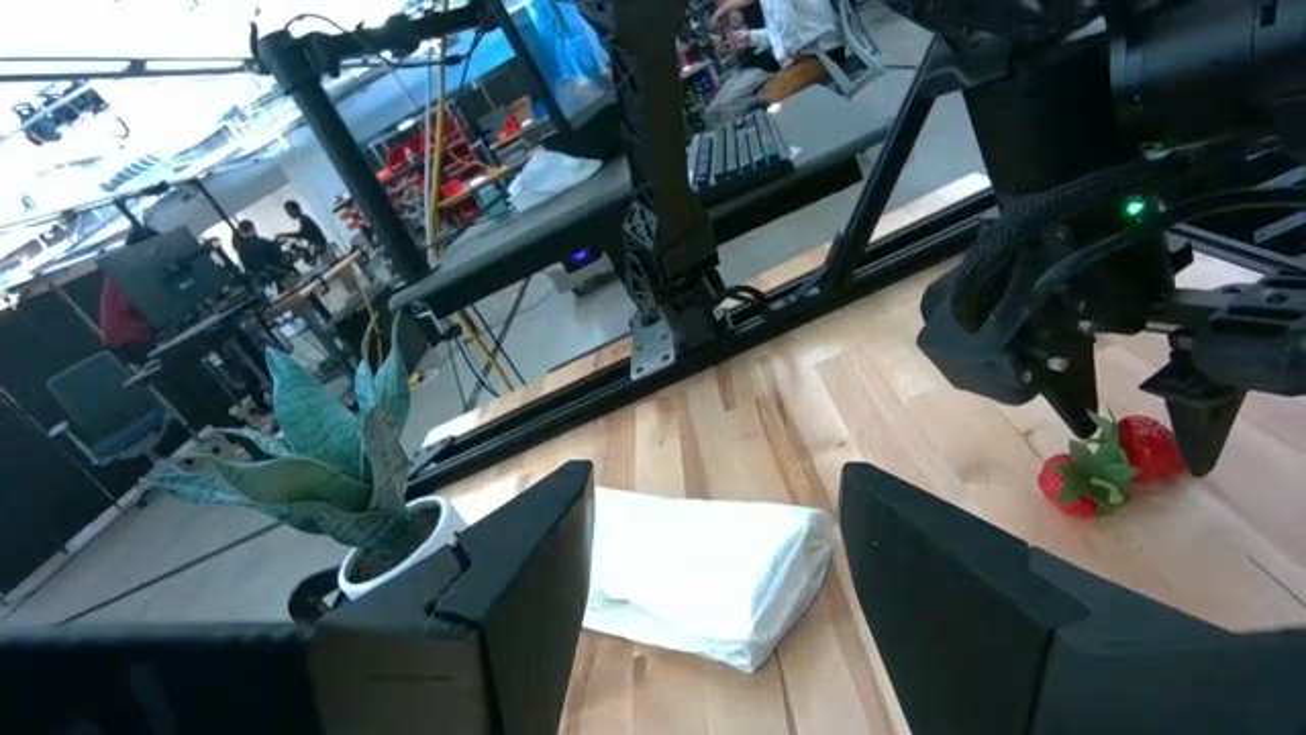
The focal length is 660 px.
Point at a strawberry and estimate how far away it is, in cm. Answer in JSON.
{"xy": [1149, 446], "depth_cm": 32.2}
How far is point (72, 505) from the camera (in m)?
4.355
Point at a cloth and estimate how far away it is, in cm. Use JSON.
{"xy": [125, 327], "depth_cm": 387.1}
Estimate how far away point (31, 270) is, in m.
4.176
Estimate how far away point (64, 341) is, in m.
4.359
